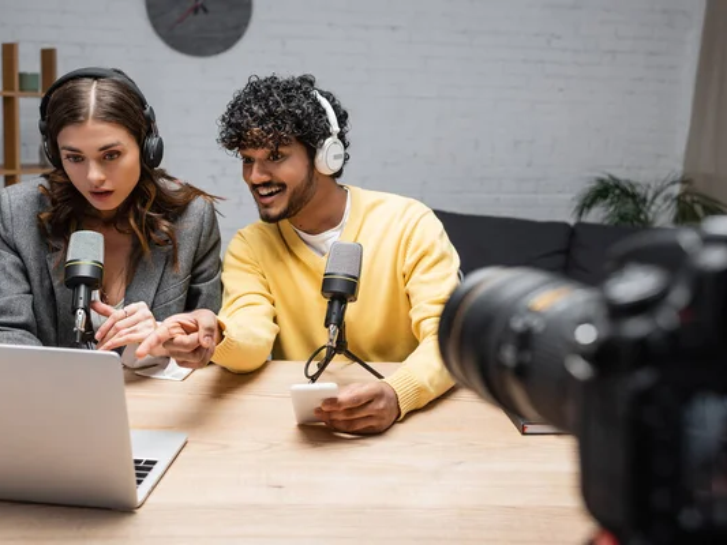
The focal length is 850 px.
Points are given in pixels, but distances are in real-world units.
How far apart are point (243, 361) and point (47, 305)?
0.48m

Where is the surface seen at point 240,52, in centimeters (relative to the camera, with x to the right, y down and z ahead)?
(-55, -99, 380)

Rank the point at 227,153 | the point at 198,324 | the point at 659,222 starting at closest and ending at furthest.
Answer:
1. the point at 198,324
2. the point at 227,153
3. the point at 659,222

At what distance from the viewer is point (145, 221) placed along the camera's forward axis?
1783 mm

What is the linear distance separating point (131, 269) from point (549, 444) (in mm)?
953

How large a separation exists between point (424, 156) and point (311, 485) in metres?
3.06

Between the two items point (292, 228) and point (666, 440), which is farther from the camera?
point (292, 228)

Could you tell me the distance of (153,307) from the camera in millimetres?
1774

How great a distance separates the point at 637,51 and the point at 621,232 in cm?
122

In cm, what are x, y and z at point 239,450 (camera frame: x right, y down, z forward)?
(-18, 26, 126)

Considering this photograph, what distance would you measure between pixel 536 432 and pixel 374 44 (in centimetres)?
287

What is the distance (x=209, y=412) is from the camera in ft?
4.57

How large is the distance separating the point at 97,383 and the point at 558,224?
8.78ft

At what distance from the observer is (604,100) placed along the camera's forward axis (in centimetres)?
415

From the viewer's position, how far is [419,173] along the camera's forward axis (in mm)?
4078

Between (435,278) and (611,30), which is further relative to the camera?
(611,30)

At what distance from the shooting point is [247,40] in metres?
3.80

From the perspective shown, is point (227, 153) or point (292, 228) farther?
point (227, 153)

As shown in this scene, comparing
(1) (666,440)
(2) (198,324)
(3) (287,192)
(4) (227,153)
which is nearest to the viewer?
(1) (666,440)

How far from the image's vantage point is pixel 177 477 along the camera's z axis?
1166 millimetres

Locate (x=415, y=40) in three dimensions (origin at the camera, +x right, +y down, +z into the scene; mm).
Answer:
(240, -1077, 3939)

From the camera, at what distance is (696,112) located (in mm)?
4140

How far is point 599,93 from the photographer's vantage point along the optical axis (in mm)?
4133
